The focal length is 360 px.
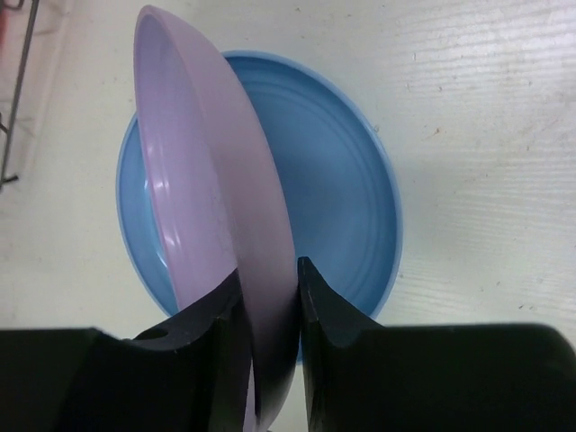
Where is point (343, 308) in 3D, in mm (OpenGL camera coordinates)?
(14, -23, -90)

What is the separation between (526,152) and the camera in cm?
17.4

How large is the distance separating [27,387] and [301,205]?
190 mm

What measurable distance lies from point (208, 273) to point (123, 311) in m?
0.145

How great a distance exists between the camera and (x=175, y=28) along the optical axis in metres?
0.112

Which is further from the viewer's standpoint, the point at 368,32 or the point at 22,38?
the point at 22,38

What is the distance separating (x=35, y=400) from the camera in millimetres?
30

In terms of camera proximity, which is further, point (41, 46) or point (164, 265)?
point (41, 46)

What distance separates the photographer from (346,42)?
0.194 meters

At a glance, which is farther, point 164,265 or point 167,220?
point 164,265

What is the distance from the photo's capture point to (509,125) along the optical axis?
17.4cm

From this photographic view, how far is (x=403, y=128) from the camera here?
193mm

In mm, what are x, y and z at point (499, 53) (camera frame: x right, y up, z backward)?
(101, 79, -169)

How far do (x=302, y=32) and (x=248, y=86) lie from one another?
0.142 ft

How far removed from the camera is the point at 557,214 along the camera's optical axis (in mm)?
176

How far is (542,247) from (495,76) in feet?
0.295

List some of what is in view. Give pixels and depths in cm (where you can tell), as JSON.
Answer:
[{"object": "tilted lavender plate", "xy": [202, 172]}, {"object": "blue plate", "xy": [337, 207], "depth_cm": 20.7}]

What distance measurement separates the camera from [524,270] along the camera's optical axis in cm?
18.7
